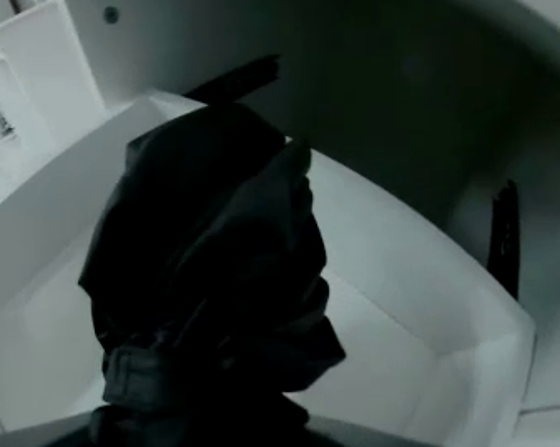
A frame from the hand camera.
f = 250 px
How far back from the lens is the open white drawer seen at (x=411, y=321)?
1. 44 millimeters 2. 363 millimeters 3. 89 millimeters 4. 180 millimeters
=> 4.
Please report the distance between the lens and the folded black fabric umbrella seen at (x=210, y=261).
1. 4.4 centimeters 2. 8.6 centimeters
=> 2.
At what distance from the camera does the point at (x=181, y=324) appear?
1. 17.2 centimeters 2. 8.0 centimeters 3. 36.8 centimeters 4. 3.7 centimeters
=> 2.
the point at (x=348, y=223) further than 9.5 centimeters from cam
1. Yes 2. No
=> 1.
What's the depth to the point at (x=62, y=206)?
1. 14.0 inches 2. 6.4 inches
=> 2.
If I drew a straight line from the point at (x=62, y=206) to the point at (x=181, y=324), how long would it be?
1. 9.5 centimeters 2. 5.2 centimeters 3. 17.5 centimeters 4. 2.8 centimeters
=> 3.
